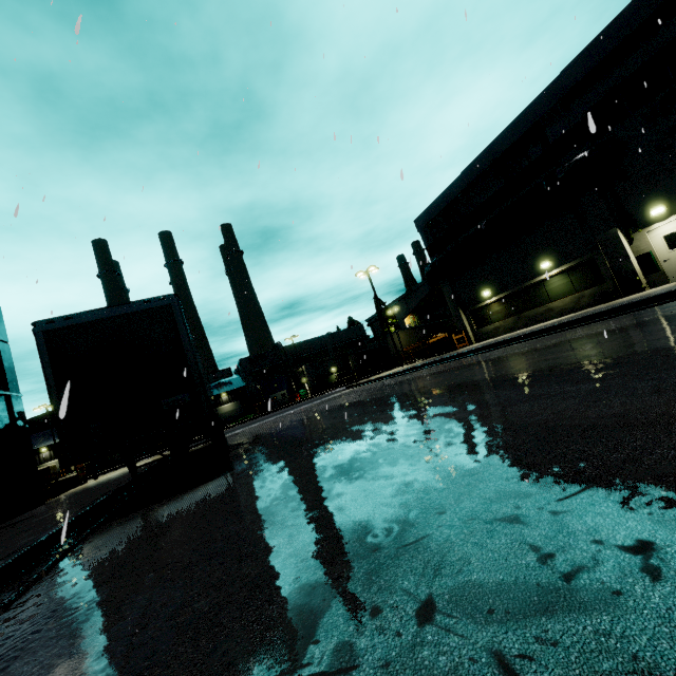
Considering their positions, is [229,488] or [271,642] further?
[229,488]

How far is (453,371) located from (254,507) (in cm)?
966

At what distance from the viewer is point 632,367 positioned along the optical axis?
412 centimetres

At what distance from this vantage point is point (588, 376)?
4406mm

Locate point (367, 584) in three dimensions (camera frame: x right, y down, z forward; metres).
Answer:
(0.15, 1.26, 1.73)

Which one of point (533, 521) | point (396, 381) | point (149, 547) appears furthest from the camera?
point (396, 381)

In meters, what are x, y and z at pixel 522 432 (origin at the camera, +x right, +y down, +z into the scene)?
(1.73, 0.89, 3.18)

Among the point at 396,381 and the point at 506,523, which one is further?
the point at 396,381

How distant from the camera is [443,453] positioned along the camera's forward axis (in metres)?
3.38

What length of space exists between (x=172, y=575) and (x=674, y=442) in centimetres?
369

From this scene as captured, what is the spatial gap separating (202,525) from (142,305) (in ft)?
16.8

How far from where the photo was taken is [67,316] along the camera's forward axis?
22.2ft

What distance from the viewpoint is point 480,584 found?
4.79 feet

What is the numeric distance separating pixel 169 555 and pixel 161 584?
0.68 metres

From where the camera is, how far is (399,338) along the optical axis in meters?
38.0

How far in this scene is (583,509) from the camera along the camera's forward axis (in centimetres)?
172

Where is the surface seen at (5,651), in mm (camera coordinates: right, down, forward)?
(-2392, 2255, 2434)

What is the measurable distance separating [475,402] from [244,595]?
13.9 feet

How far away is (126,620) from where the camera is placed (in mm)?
2256

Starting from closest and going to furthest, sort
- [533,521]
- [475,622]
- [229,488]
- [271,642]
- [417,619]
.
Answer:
[475,622], [417,619], [271,642], [533,521], [229,488]

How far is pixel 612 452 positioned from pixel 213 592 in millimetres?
2758

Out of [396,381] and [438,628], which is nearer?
[438,628]

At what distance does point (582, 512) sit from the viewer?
170 cm
